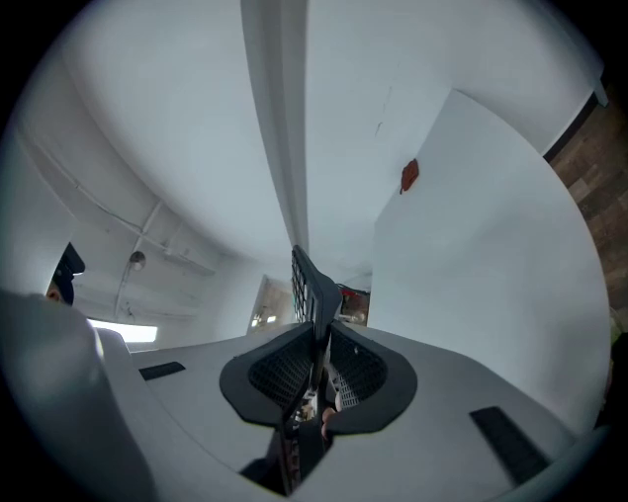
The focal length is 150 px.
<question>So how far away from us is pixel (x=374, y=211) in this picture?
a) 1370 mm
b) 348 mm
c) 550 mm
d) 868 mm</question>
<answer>d</answer>
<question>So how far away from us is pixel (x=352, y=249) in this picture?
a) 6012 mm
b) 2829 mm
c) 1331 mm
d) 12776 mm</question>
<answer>c</answer>
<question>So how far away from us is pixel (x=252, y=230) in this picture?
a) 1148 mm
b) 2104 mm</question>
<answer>a</answer>
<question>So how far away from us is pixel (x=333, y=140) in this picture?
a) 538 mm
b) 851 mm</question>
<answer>a</answer>
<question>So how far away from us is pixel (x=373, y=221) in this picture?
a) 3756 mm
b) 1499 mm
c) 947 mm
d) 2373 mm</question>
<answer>c</answer>
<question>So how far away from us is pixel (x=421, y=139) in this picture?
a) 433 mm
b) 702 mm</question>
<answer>a</answer>
